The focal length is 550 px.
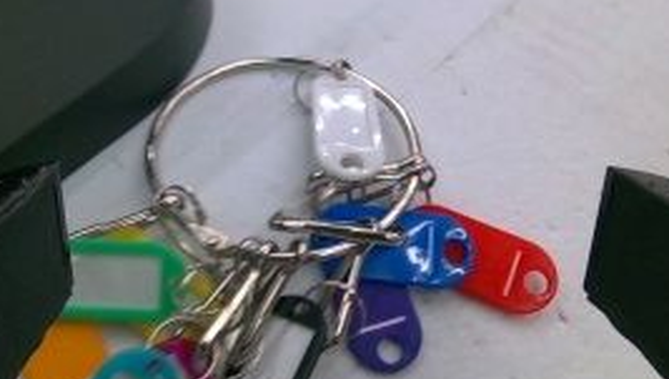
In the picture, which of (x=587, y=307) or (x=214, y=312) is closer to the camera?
(x=214, y=312)

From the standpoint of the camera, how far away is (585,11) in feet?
0.779

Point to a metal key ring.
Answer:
(281,124)

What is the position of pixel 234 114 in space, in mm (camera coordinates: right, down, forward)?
(-36, -27, 190)

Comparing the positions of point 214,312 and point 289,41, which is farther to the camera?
point 289,41

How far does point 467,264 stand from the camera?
0.541 ft

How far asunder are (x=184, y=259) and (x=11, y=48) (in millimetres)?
116

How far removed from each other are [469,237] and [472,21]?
103mm

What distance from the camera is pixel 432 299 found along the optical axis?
168 millimetres

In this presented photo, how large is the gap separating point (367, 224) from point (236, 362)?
52mm

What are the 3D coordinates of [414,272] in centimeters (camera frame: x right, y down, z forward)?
(2.2, 2.3, 16.2)

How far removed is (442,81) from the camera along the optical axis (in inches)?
8.22

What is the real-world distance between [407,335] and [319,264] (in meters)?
0.031

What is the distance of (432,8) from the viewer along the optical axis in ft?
0.747

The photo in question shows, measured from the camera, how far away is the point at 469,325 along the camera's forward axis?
0.544 ft

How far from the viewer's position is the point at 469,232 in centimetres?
17.1

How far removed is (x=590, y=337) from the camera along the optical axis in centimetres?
16.9

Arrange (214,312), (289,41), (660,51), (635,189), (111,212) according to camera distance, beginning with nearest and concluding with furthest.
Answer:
1. (635,189)
2. (214,312)
3. (111,212)
4. (289,41)
5. (660,51)
